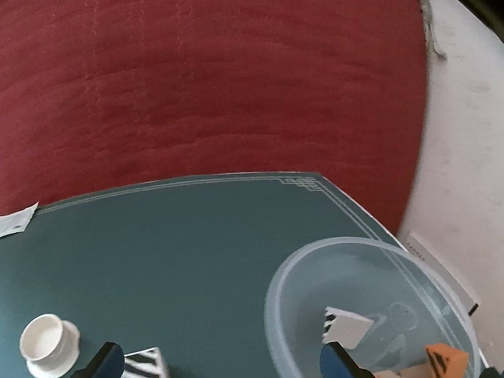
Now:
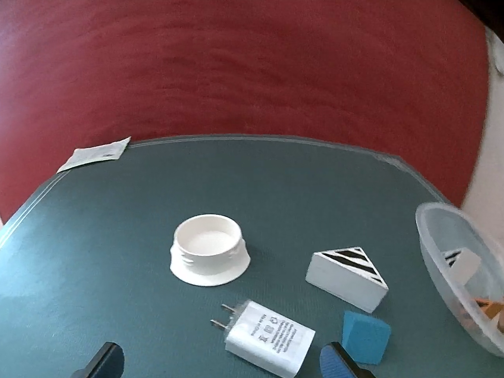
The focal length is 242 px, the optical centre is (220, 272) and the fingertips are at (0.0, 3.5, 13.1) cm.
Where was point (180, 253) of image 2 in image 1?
[24, 355]
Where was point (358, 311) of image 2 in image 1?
out of view
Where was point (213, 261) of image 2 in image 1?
[46, 361]
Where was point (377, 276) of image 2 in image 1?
out of view
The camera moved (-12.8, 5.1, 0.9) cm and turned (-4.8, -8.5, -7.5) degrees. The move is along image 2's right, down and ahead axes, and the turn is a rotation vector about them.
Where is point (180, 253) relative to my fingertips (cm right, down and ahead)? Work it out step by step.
Same point in image 1: (24, 355)
Lens distortion: too large to triangulate
Depth by eye ≈ 17.1 cm
Right of the camera = (x − centre x) × depth / focal length = (180 − 220) × 17.1 / 242 = -2.8 cm
Down from the camera = (y − centre y) × depth / focal length = (253 − 272) × 17.1 / 242 = -1.3 cm
From the fingertips = (right, down, depth) − fingertips = (-2.8, -1.3, 17.1) − (0.0, 3.5, 13.1) = (-2.8, -4.8, 4.0) cm
Would closing now pinch that exact spot? no
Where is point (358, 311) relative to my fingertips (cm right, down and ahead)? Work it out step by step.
Same point in image 1: out of view, so can't triangulate
Depth by eye ≈ 15.3 cm
Right of the camera ≈ 9.9 cm
Down from the camera ≈ 2.9 cm
From the fingertips = (right, down, depth) − fingertips = (9.9, 2.9, 15.3) − (0.0, 3.5, 13.1) = (9.9, -0.6, 2.2) cm
Would closing now pinch that exact spot? no
